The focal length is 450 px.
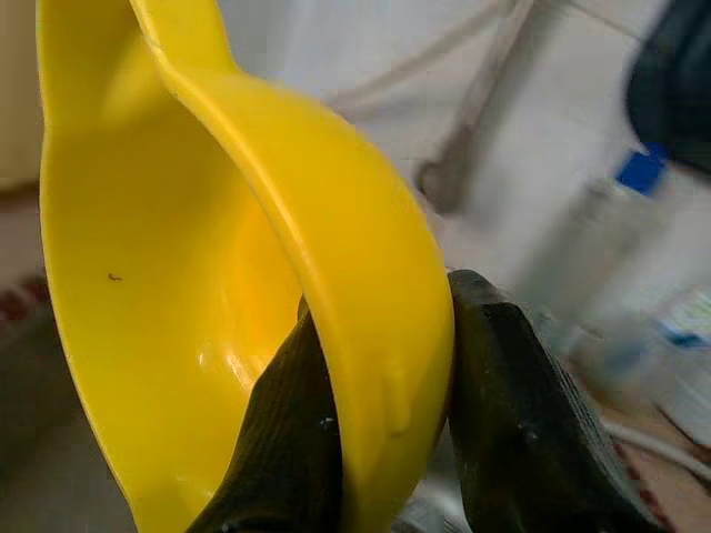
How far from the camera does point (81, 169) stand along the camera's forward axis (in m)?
0.131

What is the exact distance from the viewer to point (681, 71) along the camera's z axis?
0.343 m

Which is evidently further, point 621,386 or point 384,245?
point 621,386

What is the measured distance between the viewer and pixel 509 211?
1.383 ft

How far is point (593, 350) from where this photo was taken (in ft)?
1.412

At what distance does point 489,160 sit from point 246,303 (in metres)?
0.315

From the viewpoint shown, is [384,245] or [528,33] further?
[528,33]

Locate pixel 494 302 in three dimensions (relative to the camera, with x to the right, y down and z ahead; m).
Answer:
(0.023, 0.007, 0.072)

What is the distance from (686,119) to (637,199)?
0.069m

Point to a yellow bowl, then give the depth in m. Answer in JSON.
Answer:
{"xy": [222, 278], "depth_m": 0.154}

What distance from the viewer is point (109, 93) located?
11.9 cm

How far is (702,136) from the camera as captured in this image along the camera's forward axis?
13.58 inches

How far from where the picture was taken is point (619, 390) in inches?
15.75

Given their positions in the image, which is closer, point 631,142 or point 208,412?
point 208,412

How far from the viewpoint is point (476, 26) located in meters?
0.363

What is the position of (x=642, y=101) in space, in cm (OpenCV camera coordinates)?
(24.0, -13.2, 36.8)

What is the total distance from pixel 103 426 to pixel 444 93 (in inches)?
13.77

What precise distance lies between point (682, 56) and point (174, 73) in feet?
1.375
